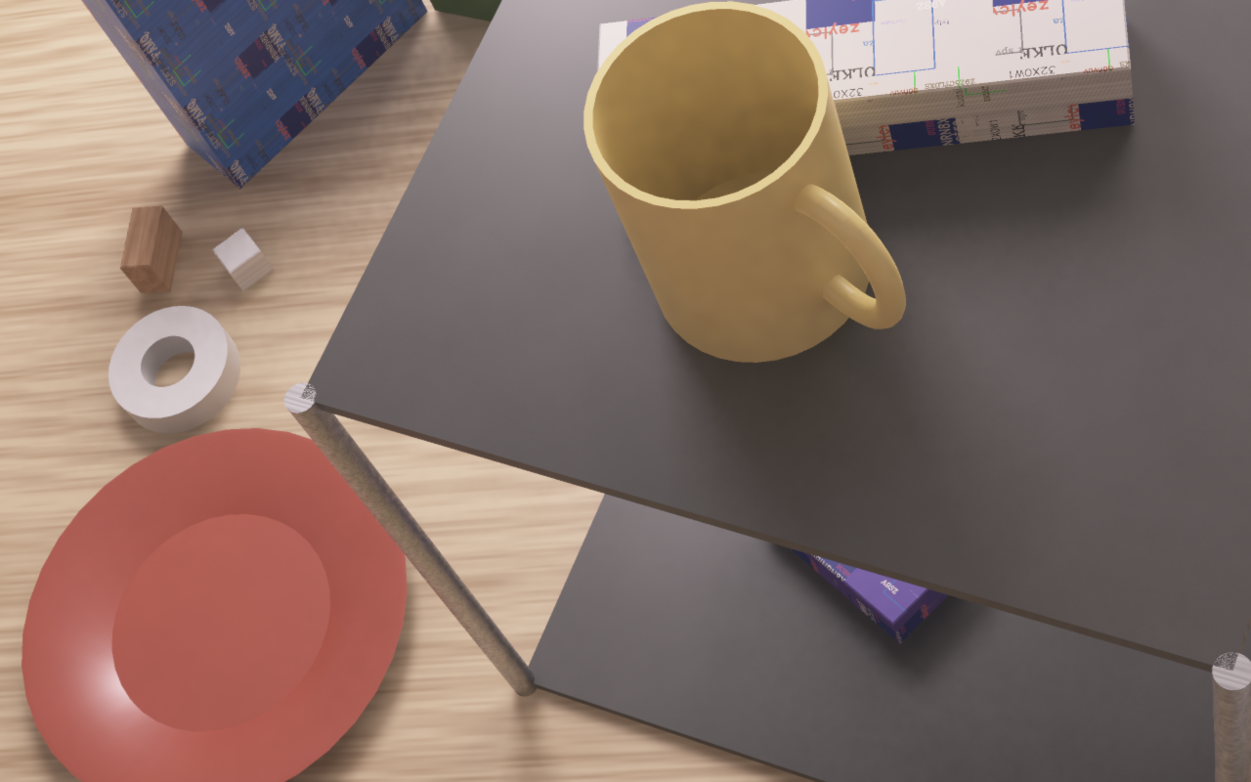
- What depth does the camera see the mug at (722, 136) at? No need to be exact.
- 812 mm
- what is distance of pixel (788, 572) to the camera
No need to be exact.
- 1094 mm
- Tell me how far into the scene the cube at (242, 259) sits, measured from the camera. No need to be exact.
- 1245 mm
- What's the distance to pixel (1125, 186) from the camera position? No need to be exact.
- 799 mm
